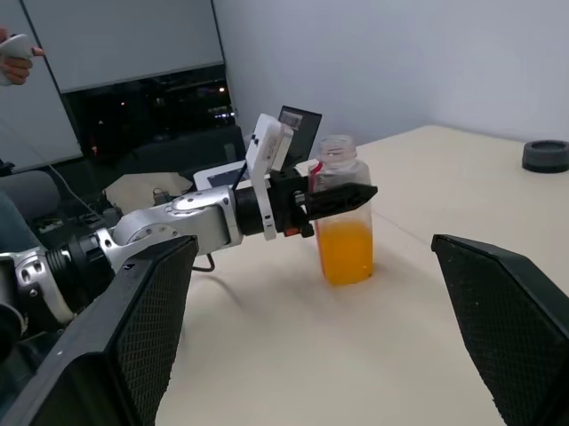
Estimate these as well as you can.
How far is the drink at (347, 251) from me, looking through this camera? 37.9 cm
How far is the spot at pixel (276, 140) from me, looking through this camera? 29.7 cm
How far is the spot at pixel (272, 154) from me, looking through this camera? 30.0 cm
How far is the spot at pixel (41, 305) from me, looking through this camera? 28.1 cm
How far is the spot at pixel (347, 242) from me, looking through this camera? 37.4 cm
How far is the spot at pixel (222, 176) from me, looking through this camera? 110.3 cm
